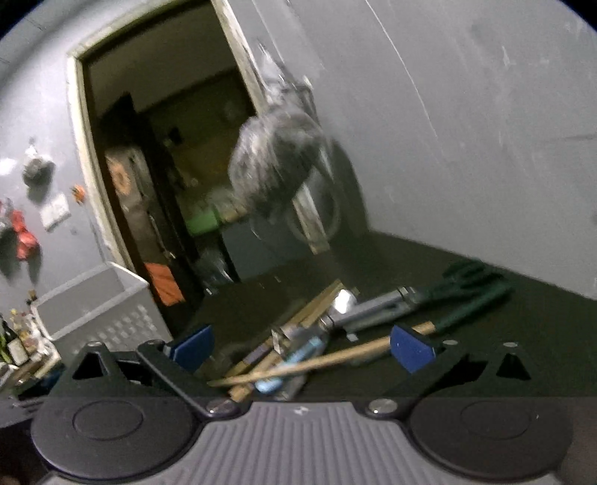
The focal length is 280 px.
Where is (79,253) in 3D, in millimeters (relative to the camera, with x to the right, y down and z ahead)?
(-916, -32, 861)

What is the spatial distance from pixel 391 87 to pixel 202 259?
73.49 inches

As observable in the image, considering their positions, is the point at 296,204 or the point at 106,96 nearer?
the point at 296,204

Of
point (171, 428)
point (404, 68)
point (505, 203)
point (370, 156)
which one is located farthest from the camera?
point (370, 156)

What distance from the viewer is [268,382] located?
256 mm

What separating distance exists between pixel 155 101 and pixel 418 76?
2.329 meters

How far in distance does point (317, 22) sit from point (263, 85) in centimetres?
46.5

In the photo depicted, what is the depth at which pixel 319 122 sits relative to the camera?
0.773 metres

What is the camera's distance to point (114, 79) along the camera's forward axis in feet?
4.203

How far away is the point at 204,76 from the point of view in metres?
1.780

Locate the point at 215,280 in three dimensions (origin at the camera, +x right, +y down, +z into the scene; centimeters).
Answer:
(-63.1, 14.0, 191.7)

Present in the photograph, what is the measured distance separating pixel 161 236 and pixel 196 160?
2.535 ft

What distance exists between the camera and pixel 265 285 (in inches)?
24.41

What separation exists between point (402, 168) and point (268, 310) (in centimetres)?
33.9

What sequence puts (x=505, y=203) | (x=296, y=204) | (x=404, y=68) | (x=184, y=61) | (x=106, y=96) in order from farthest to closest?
1. (x=184, y=61)
2. (x=106, y=96)
3. (x=296, y=204)
4. (x=404, y=68)
5. (x=505, y=203)

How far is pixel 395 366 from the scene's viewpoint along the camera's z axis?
0.222 m

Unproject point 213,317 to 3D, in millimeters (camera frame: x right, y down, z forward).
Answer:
(-181, 115, 534)

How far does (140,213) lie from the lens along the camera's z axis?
1.611 m

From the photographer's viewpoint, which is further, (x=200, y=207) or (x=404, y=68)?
(x=200, y=207)

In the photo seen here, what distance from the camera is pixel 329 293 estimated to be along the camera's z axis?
1.434ft

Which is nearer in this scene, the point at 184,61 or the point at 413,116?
the point at 413,116

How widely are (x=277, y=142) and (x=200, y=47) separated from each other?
6.027 feet

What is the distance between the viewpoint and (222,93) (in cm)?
193.1
